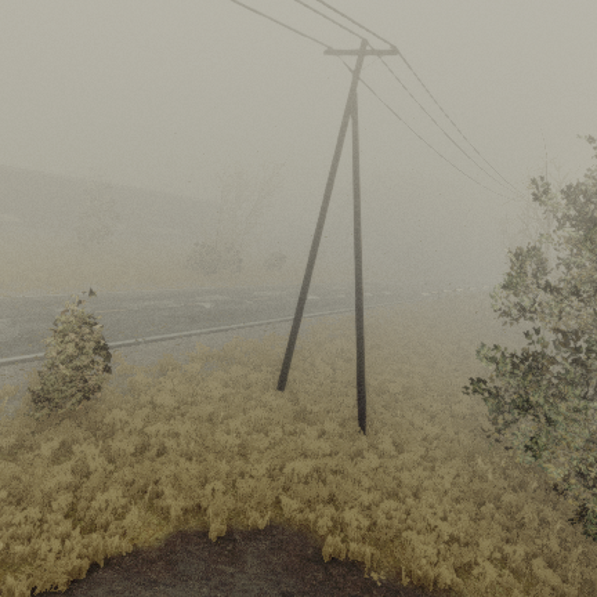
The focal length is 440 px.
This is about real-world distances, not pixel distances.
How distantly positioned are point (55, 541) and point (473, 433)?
499 inches

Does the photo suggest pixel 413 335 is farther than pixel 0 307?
Yes

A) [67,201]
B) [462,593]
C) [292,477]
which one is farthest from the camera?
[67,201]

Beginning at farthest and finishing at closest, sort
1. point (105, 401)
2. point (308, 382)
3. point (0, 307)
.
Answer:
point (0, 307) → point (308, 382) → point (105, 401)

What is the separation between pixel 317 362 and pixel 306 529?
938 centimetres

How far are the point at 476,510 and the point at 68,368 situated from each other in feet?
34.9

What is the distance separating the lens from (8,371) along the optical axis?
14.8 metres

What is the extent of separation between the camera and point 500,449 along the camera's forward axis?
577 inches

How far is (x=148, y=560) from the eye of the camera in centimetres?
892

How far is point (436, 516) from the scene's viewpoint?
35.1 ft

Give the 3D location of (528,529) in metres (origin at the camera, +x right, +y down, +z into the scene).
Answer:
(5.49, 5.44, 10.64)

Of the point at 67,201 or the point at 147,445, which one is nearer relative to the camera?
the point at 147,445

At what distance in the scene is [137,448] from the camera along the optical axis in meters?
11.9

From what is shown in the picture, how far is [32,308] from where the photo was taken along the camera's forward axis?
66.2 feet

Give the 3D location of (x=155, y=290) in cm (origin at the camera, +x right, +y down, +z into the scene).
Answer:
(-841, -57, 2744)

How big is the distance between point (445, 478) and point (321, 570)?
14.7ft

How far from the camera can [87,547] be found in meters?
8.77

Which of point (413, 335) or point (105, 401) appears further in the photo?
point (413, 335)

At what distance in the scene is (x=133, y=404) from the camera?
13832mm
